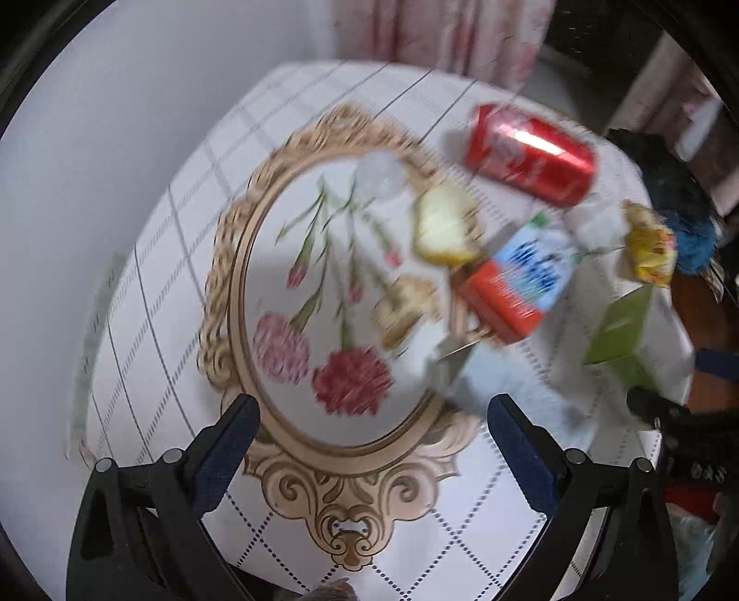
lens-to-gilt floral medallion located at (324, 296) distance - 18 centimeters.
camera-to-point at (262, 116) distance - 24 centimeters.
